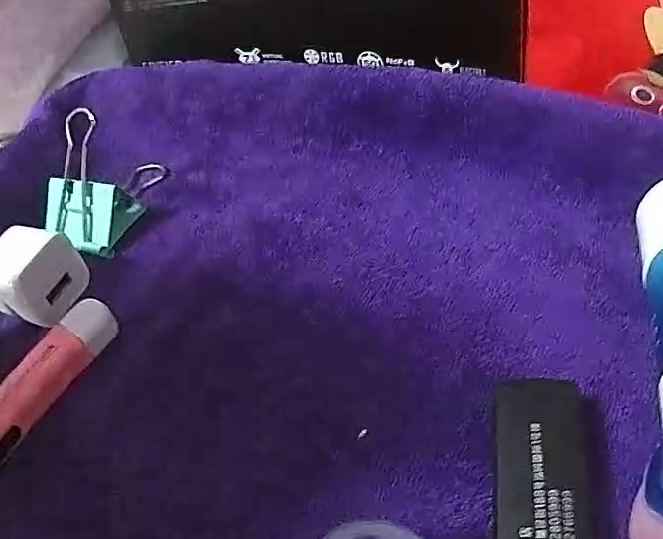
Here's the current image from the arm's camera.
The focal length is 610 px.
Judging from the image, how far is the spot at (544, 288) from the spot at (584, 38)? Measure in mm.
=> 95
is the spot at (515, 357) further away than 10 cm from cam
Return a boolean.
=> True
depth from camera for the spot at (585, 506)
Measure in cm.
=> 11.1
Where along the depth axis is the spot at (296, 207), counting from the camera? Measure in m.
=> 0.213
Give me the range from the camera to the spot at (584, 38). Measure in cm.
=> 19.1
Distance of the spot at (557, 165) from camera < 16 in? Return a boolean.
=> True
